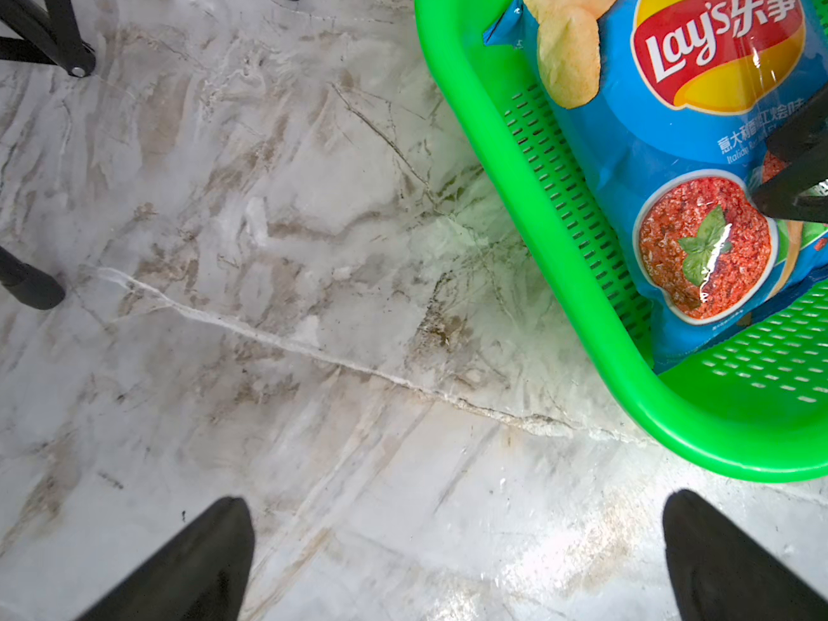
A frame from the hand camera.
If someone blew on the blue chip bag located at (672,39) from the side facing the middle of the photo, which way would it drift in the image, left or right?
right
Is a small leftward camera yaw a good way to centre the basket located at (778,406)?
no
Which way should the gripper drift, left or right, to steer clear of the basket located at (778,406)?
left
